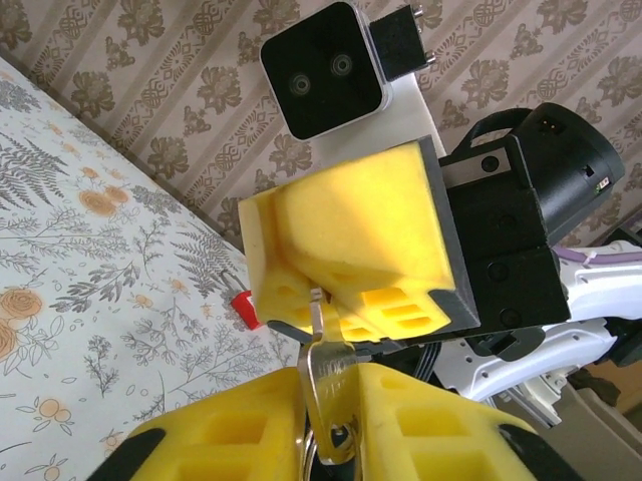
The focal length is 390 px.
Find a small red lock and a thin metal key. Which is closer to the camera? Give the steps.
Small red lock: at (242, 303), depth ≈ 48.3 cm
Thin metal key: at (328, 373), depth ≈ 7.4 cm
Depths: 7.4 < 48.3
Closer to the camera: thin metal key
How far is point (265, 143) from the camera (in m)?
0.60
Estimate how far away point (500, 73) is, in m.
0.56
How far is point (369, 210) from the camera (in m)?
0.08
